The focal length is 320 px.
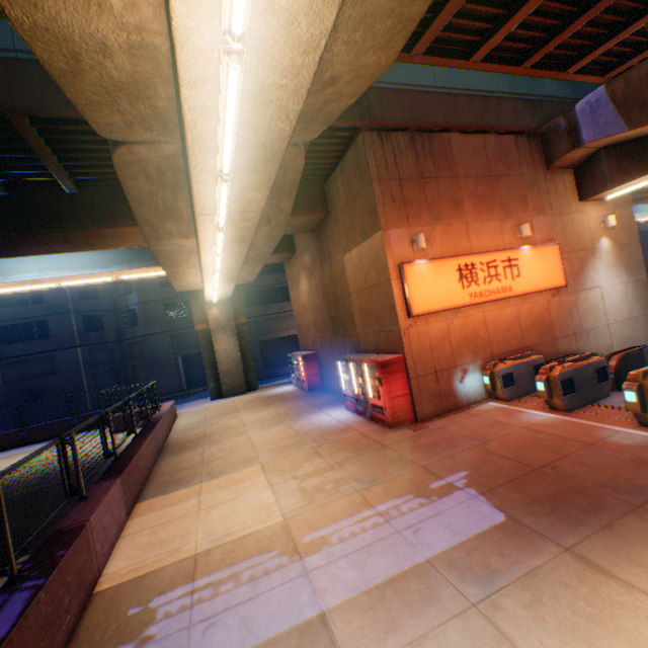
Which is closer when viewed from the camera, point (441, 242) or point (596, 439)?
point (596, 439)

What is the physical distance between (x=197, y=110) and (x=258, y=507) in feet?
22.2

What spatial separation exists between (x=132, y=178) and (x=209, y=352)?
14492mm

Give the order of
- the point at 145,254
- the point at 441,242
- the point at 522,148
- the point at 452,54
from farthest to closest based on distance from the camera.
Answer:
the point at 145,254 > the point at 522,148 > the point at 441,242 > the point at 452,54

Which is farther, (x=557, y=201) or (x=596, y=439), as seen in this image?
(x=557, y=201)

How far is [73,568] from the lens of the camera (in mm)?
4484

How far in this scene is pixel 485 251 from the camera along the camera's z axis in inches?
420

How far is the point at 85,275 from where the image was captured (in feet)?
49.0

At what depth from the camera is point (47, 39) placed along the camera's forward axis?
345cm

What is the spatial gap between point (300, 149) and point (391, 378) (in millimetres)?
6661

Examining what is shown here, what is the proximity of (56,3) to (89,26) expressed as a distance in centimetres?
30

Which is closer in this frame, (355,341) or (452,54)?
(452,54)

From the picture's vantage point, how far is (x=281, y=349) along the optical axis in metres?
36.7

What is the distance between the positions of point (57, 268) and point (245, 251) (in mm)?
10062

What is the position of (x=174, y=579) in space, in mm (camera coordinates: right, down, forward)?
(-2238, 3831, 4855)

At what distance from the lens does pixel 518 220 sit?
1152 centimetres

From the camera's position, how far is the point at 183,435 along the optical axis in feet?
43.3

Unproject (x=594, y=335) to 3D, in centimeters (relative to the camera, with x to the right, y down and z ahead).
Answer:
(1036, 45, 1240)

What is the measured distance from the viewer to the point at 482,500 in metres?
5.34

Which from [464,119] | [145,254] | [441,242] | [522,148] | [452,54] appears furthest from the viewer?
[145,254]

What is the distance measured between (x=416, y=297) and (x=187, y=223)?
7.09 m

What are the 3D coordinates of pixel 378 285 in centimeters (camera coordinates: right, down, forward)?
(173, -125, 1036)

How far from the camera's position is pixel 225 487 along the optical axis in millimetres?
7672
